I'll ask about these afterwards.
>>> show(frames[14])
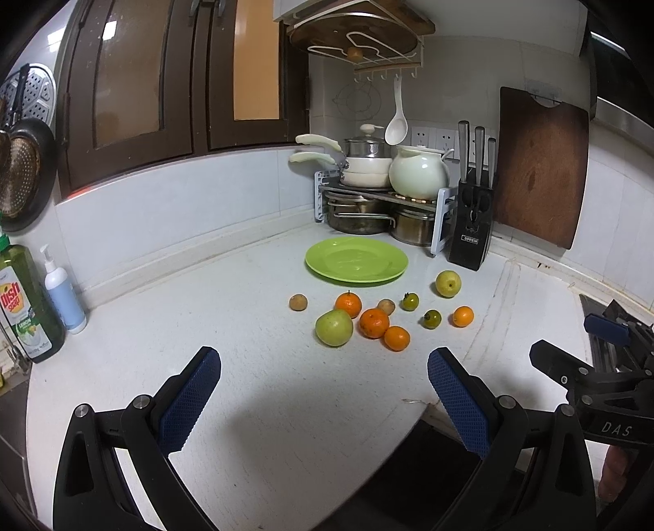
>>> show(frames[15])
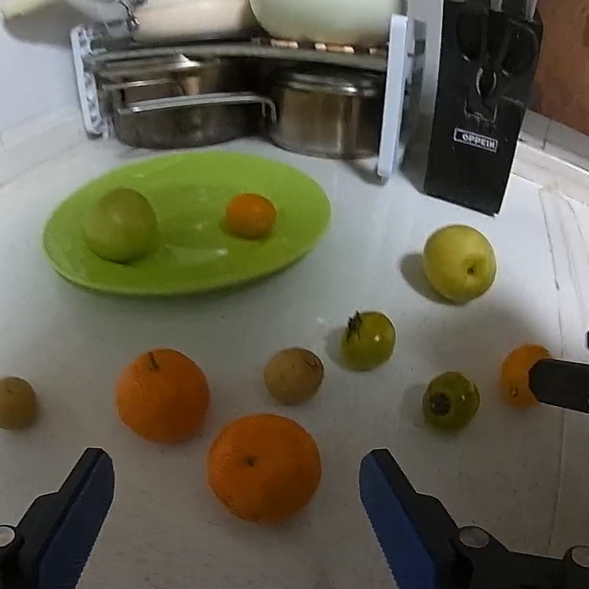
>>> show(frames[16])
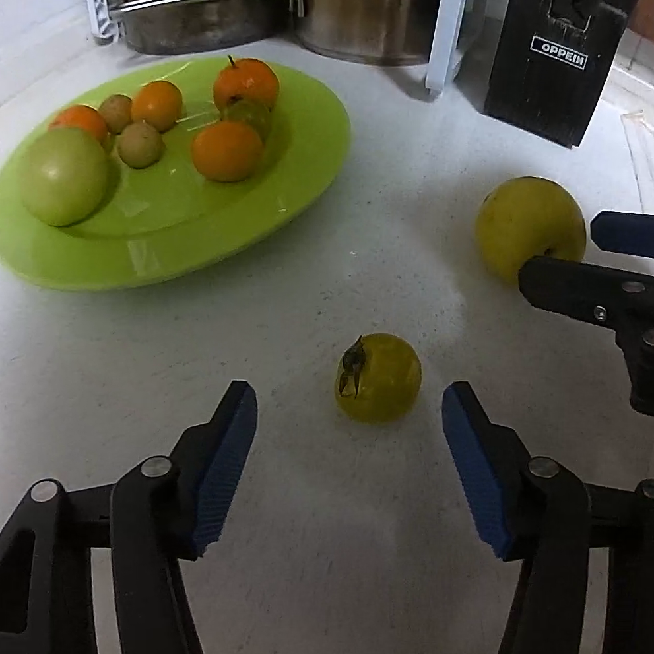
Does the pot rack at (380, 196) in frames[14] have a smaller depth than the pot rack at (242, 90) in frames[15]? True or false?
false
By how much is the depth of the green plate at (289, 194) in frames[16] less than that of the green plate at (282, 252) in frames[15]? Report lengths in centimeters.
7.7
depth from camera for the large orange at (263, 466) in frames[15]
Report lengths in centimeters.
13.8
